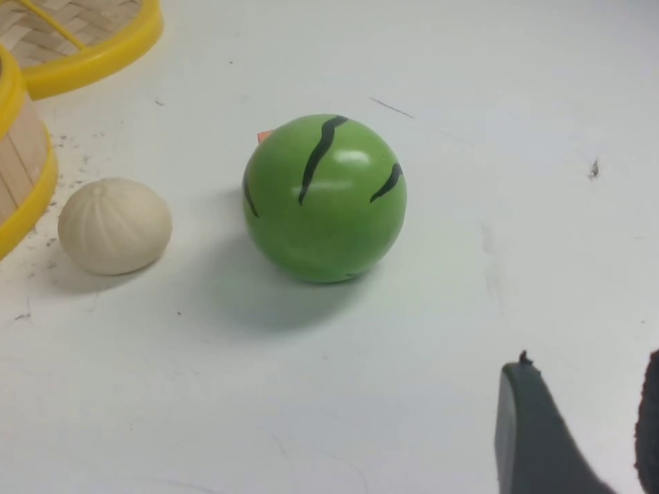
(1) Please estimate how far the spot at pixel (285,66) lies from the spot at pixel (35,371). I need it in mm. No need to be exact. Answer in a sentence.
Solution: I get 277 millimetres.
(2) Estimate the distance between the camera and the spot at pixel (285,66). I need it in mm. No need to be exact. Answer in a sentence.
Solution: The depth is 454 millimetres.
(3) closer to camera: the spot at pixel (35,371) or the spot at pixel (457,65)? Answer in a sentence.
Solution: The nearer one is the spot at pixel (35,371).
(4) Checking: how far is the spot at pixel (135,213) from my camera right now? I need it in mm. No need to be exact. Tell me briefly.
Solution: Approximately 294 millimetres.
(5) Given 600 millimetres, is the spot at pixel (316,119) nearer the camera than that? (Y/N)
Solution: Y.
(6) Check: the spot at pixel (549,280) nearer than 400 millimetres to camera? (Y/N)
Solution: Y.
